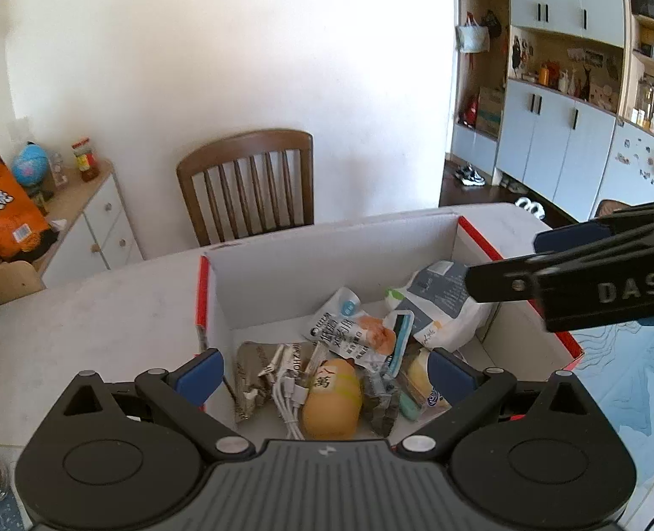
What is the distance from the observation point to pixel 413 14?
0.841 metres

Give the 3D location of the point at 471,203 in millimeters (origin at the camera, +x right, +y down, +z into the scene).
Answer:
(1111, -483, 2233)

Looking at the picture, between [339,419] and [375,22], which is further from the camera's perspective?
[375,22]

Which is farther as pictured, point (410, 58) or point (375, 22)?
point (410, 58)

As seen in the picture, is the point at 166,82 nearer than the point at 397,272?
No

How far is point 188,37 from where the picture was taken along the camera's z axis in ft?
2.334

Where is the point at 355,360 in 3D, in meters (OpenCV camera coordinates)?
(0.028, 0.093, 0.303)

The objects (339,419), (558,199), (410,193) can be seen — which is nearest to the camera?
(339,419)

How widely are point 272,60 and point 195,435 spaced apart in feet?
3.460

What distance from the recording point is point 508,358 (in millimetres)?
270

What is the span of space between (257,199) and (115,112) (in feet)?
1.938

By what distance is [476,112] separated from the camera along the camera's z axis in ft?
7.674

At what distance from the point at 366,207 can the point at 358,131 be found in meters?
0.331

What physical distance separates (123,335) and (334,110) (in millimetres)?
960

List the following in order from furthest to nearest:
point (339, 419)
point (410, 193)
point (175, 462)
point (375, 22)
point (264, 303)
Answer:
1. point (410, 193)
2. point (375, 22)
3. point (264, 303)
4. point (339, 419)
5. point (175, 462)

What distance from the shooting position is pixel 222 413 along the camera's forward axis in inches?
8.54

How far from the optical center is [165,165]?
0.935 m

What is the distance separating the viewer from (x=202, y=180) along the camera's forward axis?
36.71 inches

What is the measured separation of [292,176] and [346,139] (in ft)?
0.778

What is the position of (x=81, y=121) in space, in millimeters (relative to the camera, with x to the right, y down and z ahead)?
(-796, -478, 724)

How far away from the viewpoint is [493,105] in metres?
2.120

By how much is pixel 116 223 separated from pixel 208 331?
2.871ft

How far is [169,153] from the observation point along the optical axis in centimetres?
91.6
